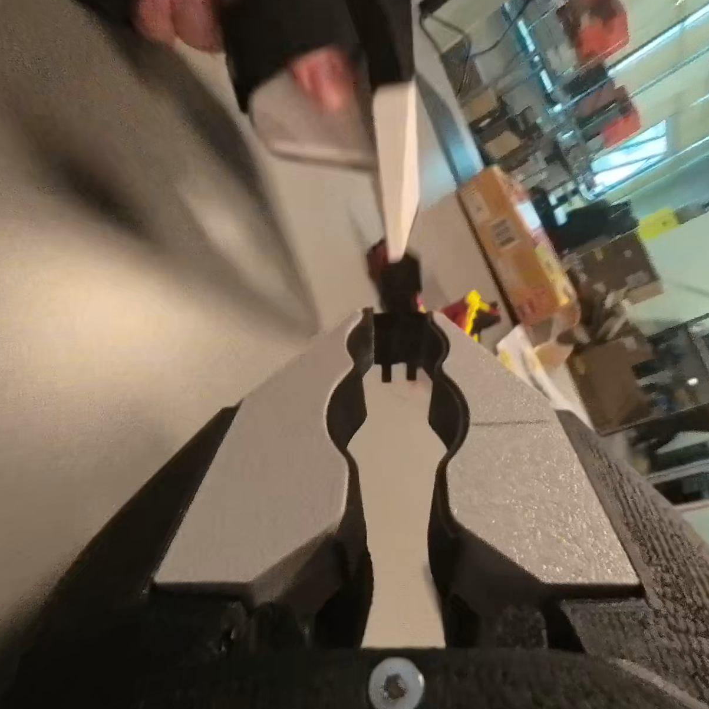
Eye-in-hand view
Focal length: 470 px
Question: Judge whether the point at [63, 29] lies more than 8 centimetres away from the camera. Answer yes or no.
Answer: yes

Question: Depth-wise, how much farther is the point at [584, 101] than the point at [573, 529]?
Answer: Around 395.2 centimetres, I think.

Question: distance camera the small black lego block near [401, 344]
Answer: Its depth is about 14.5 centimetres.

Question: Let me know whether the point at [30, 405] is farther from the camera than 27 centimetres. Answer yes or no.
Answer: no

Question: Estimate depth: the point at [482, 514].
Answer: The depth is 7.1 centimetres.

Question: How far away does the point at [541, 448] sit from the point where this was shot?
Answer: It's about 8.2 centimetres away.

